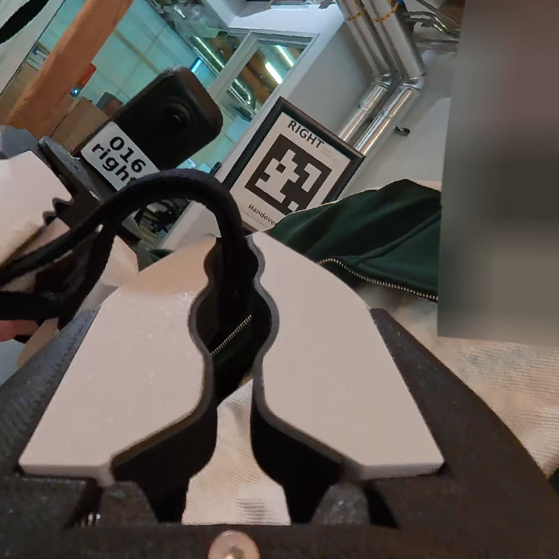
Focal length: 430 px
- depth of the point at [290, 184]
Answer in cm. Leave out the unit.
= 101.3
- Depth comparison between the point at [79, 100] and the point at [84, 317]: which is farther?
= point at [79, 100]
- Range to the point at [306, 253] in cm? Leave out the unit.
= 41.2
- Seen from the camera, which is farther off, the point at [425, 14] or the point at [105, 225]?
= point at [425, 14]
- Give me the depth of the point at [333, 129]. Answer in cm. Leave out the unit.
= 342.8
